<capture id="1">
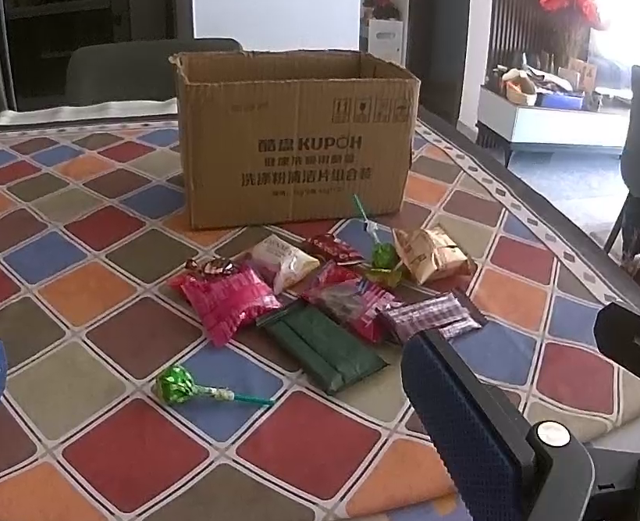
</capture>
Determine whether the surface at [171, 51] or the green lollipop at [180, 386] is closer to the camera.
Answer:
the green lollipop at [180, 386]
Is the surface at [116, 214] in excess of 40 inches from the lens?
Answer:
nope
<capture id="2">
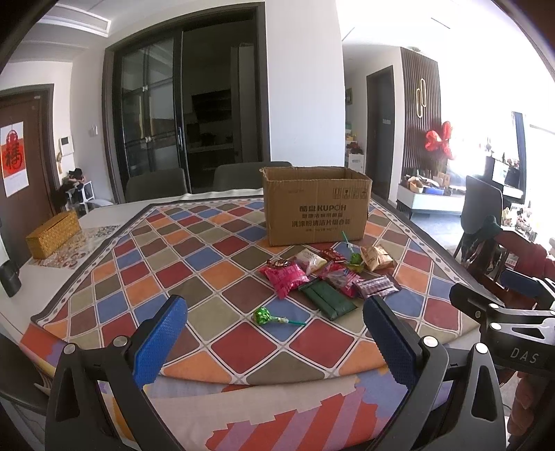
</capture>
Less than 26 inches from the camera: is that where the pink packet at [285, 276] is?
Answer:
yep
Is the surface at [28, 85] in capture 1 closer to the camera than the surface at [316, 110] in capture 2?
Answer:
nope
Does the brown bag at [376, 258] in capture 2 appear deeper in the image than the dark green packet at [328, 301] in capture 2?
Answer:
yep
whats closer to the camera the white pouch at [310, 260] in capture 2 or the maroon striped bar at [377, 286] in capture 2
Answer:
the maroon striped bar
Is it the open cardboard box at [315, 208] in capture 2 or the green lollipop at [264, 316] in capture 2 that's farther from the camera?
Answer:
the open cardboard box
